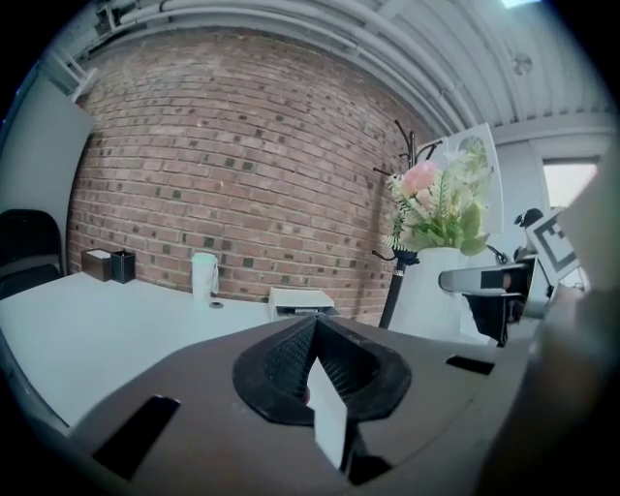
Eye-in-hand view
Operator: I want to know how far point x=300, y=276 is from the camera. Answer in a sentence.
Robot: Point x=300, y=276 lies at roughly 69.9cm from the camera.
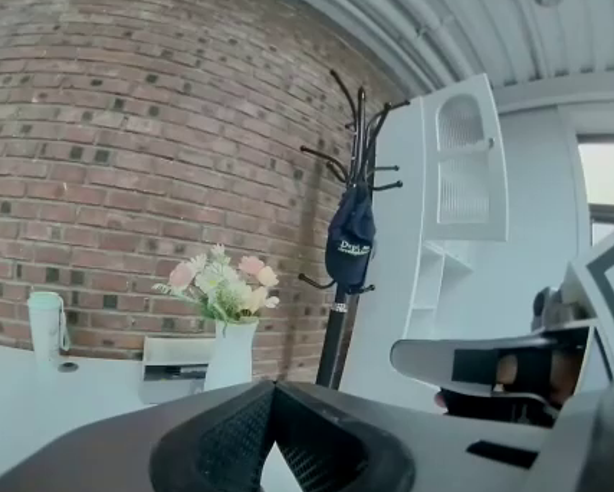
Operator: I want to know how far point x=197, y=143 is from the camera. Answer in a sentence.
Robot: Point x=197, y=143 lies at roughly 61.1cm from the camera.
